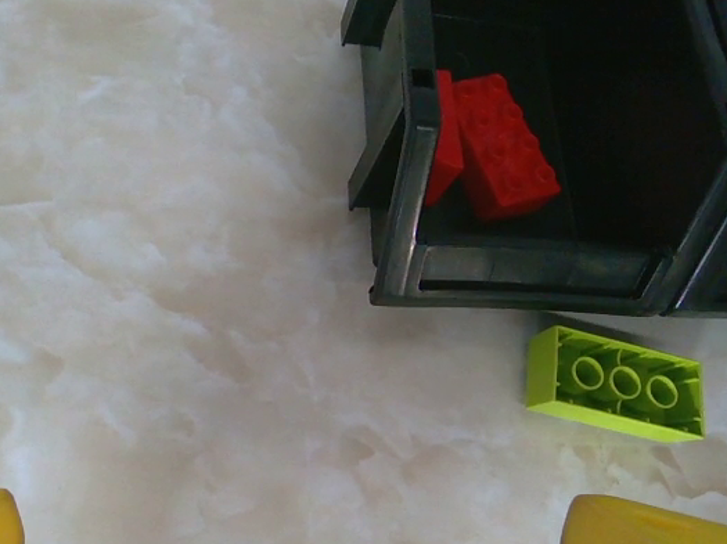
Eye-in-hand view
To find the red lego located at [510, 182] in a copy of this photo rotated 180 degrees, should you look on the right or left?
A: left
B: right
Answer:
A
To move the lime green lego located at [587, 378] to the centre of the picture, should it be slid left or right?
A: left
B: right
Answer:
A
Which way, right or left, is the correct direction to pan the camera to centre the lime green lego located at [587, 378]?
A: left
B: right
Answer:
B
After mirroring the image left-to-right, on which side of the gripper, right or left, would the red lego located at [510, 182] sit?
A: right
B: left
Answer:
B
